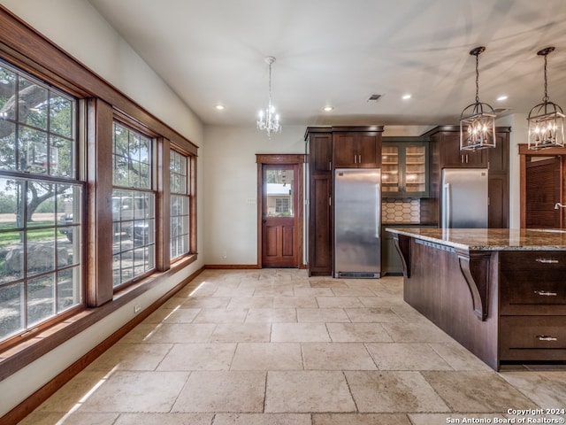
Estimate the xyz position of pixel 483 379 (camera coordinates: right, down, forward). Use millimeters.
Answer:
(1419, 1181, 1857)

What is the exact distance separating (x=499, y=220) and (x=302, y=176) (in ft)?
11.6

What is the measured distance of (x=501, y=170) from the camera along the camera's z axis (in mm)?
4617

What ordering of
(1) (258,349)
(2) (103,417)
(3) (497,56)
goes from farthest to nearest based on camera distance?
(3) (497,56) > (1) (258,349) > (2) (103,417)

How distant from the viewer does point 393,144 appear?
4812 millimetres

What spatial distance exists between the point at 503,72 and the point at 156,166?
14.1 ft

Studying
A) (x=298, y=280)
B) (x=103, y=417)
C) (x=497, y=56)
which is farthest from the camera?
(x=298, y=280)

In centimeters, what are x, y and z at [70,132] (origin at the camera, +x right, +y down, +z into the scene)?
(-165, -62, 204)

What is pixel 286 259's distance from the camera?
525 centimetres

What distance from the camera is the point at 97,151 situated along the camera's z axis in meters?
2.13

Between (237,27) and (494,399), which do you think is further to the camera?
(237,27)

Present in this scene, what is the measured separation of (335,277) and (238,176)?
2626mm

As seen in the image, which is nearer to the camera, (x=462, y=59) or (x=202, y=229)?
(x=462, y=59)

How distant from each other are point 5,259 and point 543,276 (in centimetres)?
359

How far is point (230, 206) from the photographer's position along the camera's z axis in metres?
5.16

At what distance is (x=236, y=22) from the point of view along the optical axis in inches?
88.3

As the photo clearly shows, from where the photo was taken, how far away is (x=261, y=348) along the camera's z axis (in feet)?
7.45

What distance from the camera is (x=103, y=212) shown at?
2195 mm

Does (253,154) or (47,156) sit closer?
(47,156)

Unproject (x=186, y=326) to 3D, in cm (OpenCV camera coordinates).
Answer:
(-99, 117, 269)

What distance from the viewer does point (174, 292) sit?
3.63m

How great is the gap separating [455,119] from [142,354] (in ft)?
19.2

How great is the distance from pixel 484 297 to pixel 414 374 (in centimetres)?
79
